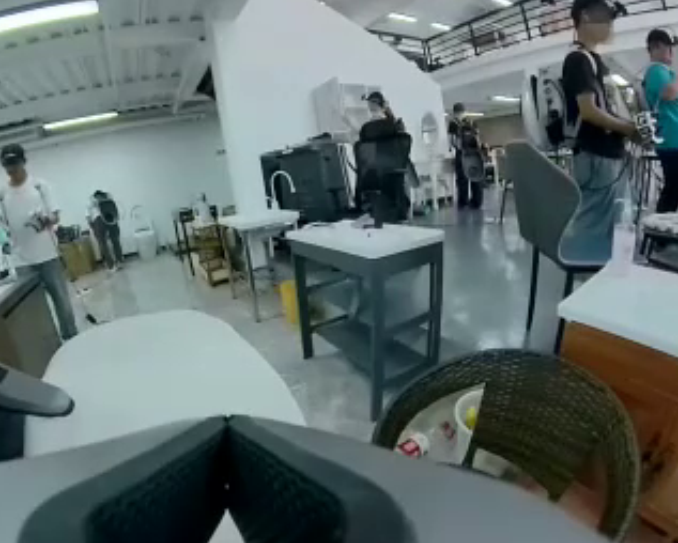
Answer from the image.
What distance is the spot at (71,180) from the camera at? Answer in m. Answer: 3.98 m
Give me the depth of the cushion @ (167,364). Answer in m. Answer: 0.34 m
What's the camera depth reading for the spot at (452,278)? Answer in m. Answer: 2.76 m
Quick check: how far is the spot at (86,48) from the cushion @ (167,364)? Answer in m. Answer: 3.91 m
